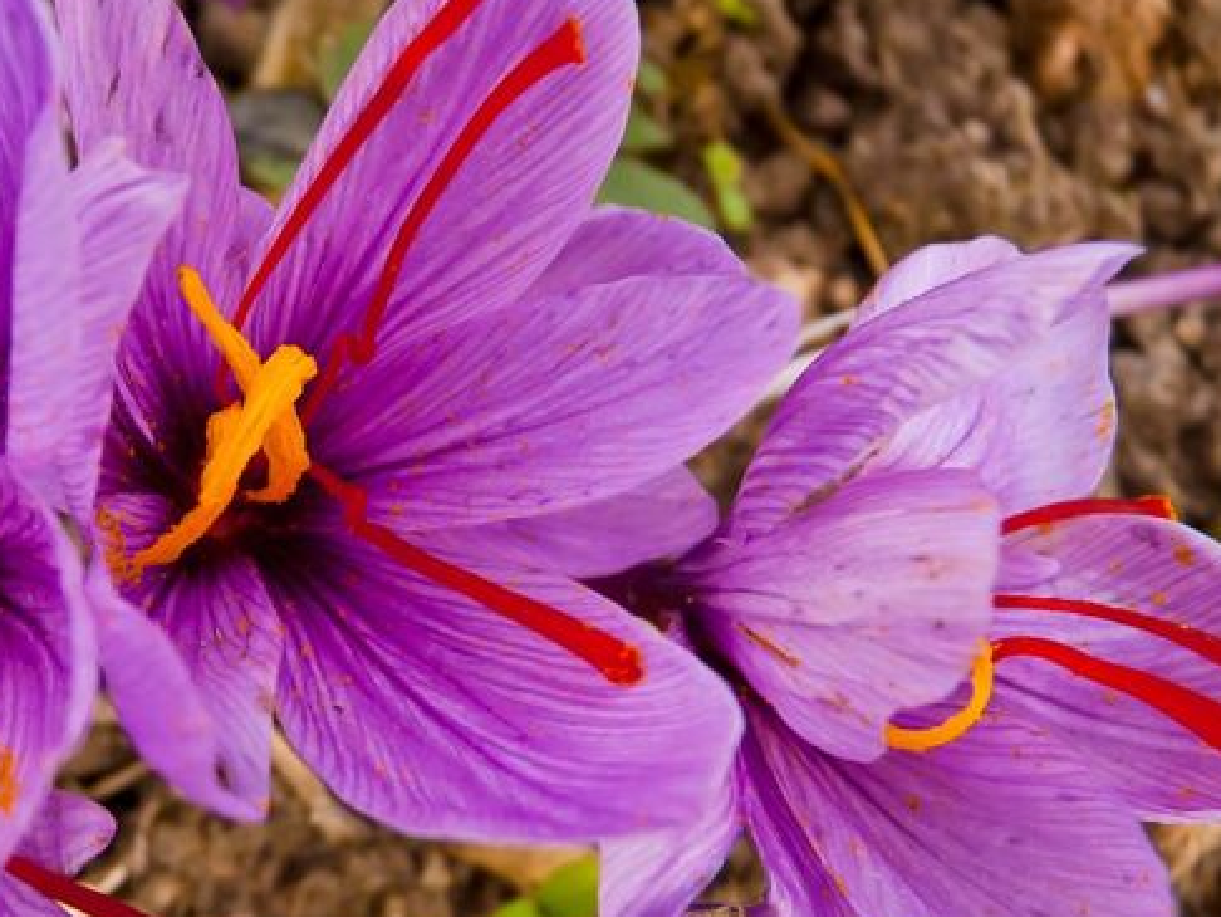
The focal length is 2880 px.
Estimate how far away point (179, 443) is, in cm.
18.7
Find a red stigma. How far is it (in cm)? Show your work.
Pixel: (440, 179)
Opposite edges: (305, 415), (566, 18)
Size in pixels = √((566 − 305)² + (415 − 18)²) = 475 px
Actual size ≈ 2.9 cm
Depth = focal length × actual size ÷ size in pixels = 2880 × 2.9 ÷ 475 = 17.6 cm
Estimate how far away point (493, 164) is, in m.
0.181
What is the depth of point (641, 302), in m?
0.178
